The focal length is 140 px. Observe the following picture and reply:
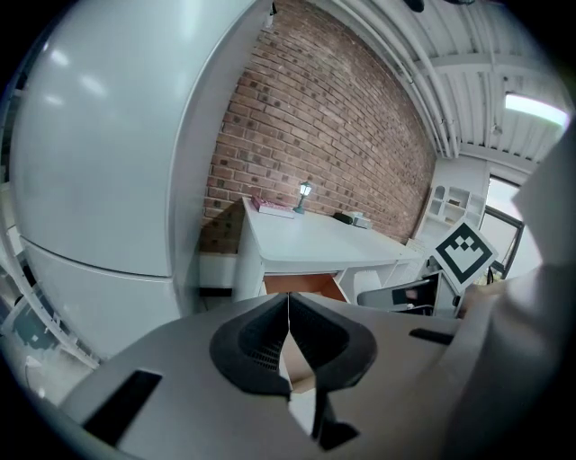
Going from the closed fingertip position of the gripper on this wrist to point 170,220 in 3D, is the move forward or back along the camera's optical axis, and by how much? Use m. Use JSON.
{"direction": "forward", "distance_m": 0.050}

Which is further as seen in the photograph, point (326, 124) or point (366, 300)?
point (326, 124)

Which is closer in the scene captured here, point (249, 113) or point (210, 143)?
point (210, 143)

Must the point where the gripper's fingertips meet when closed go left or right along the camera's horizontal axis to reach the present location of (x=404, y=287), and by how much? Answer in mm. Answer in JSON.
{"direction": "right", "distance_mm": 137}

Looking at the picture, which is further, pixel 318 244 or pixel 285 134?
pixel 285 134

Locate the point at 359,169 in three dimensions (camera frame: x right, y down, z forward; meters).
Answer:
(0.605, -0.498, 1.002)

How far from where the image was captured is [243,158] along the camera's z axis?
66.4 centimetres

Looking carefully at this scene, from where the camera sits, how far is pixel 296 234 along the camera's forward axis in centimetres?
40.4

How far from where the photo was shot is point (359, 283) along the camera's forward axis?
0.193 metres

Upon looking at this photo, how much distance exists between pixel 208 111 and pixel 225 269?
871 mm

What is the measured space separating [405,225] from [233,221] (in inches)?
99.71

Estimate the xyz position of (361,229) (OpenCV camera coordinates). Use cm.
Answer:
(55.4, 0.5, 93.8)

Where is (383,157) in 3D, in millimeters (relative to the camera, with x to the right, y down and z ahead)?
(945, -697, 1072)

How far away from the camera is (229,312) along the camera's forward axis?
0.072 m

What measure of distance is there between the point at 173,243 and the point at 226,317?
0.627 ft

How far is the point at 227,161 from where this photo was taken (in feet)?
2.089

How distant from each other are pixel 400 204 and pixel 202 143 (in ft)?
7.089

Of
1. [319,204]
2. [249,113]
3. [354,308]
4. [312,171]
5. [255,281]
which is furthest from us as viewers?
[319,204]

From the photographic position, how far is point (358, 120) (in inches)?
32.42

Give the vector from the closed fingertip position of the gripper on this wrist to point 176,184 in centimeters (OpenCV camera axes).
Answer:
(-16.7, -11.8, 5.0)

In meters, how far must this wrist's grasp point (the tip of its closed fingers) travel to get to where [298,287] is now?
0.381

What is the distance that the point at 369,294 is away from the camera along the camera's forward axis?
166 mm

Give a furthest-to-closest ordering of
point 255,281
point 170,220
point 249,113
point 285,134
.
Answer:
point 285,134 > point 249,113 > point 255,281 > point 170,220

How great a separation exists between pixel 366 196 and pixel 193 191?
4.347 ft

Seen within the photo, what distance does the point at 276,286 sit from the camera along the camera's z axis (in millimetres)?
413

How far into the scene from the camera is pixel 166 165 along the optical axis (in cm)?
12.4

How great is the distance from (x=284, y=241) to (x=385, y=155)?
1.439 m
